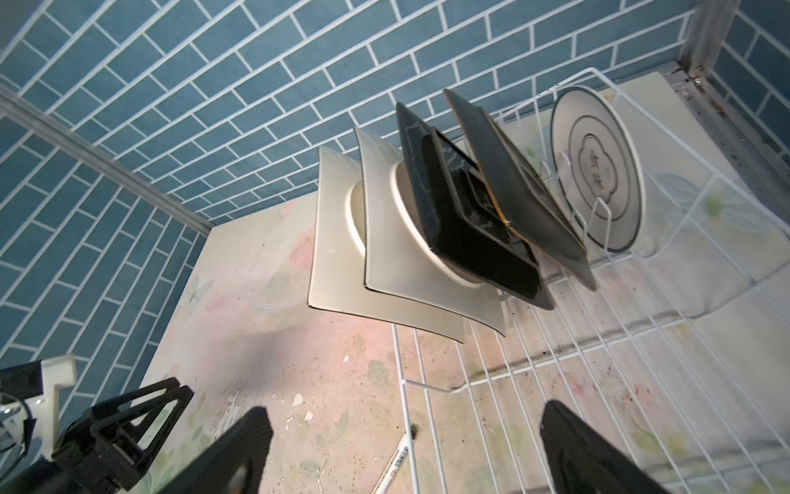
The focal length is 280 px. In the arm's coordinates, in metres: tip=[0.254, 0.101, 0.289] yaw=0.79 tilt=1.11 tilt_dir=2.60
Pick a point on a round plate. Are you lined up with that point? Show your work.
Round plate: pixel (595, 171)
Spot straight below the gripper: (507, 444)
Error right in the image ≈ 0.162 m
Error up in the image ≈ 0.248 m
Image right, in the arm's axes = (cos(yaw), sin(yaw)) = (cos(0.79), sin(0.79)) = (0.704, 0.710)
Image up, in the arm's axes = (-sin(yaw), cos(yaw)) = (-0.710, 0.704)
Move = error right × image right + error up × image up = 0.162 × (0.704, 0.710) + 0.248 × (-0.710, 0.704) = (-0.062, 0.290) m
Goal = tip + move = (0.254, 0.101) + (-0.062, 0.290) = (0.192, 0.391) m
Distance to move = √((-0.062)² + 0.290²) = 0.297 m
Lined up (within 0.02 m)? 0.297 ≥ 0.02, so no
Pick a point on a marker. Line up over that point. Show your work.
Marker: pixel (395, 464)
Spot straight below the gripper: (507, 444)
Error right in the image ≈ -0.134 m
Error up in the image ≈ -0.018 m
Image right, in the arm's axes = (cos(yaw), sin(yaw)) = (cos(0.79), sin(0.79)) = (0.704, 0.710)
Image up, in the arm's axes = (-sin(yaw), cos(yaw)) = (-0.710, 0.704)
Move = error right × image right + error up × image up = -0.134 × (0.704, 0.710) + (-0.018) × (-0.710, 0.704) = (-0.082, -0.108) m
Goal = tip + move = (0.254, 0.101) + (-0.082, -0.108) = (0.172, -0.007) m
Distance to move = √((-0.082)² + (-0.108)²) = 0.136 m
Lined up before the move (within 0.02 m)? 0.136 ≥ 0.02, so no
